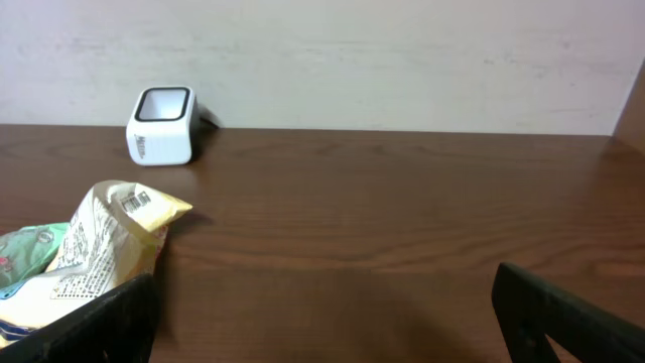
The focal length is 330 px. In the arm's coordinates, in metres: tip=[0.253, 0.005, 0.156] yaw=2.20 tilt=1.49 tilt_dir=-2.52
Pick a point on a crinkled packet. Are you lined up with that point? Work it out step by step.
Crinkled packet: pixel (115, 236)
Spot straight below the gripper: below the picture
Offset right in the picture: about -0.157 m
Offset up in the picture: about 0.131 m
Picture right, in the arm's axes = (cos(yaw), sin(yaw)) = (cos(2.20), sin(2.20)) = (-0.589, 0.808)
Picture up, in the arm's axes = (-sin(yaw), cos(yaw)) = (-0.808, -0.589)
Move = offset right * picture right + offset up * picture up = -0.157 * (-0.589, 0.808) + 0.131 * (-0.808, -0.589) = (-0.013, -0.204) m
New position = tip + move = (0.253, 0.005) + (-0.013, -0.204) = (0.240, -0.199) m
Length of the move = sqrt((-0.013)^2 + (-0.204)^2) = 0.204 m
Lined up (within 0.02 m)? 0.204 >= 0.02, so no
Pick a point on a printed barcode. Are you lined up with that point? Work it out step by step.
Printed barcode: pixel (135, 202)
Spot straight below the gripper: below the picture
Offset right in the picture: about -0.178 m
Offset up in the picture: about 0.199 m
Picture right, in the arm's axes = (cos(yaw), sin(yaw)) = (cos(2.20), sin(2.20)) = (-0.589, 0.808)
Picture up, in the arm's axes = (-sin(yaw), cos(yaw)) = (-0.808, -0.589)
Move = offset right * picture right + offset up * picture up = -0.178 * (-0.589, 0.808) + 0.199 * (-0.808, -0.589) = (-0.056, -0.261) m
New position = tip + move = (0.253, 0.005) + (-0.056, -0.261) = (0.197, -0.256) m
Length of the move = sqrt((-0.056)^2 + (-0.261)^2) = 0.267 m
Lined up (within 0.02 m)? 0.267 >= 0.02, so no
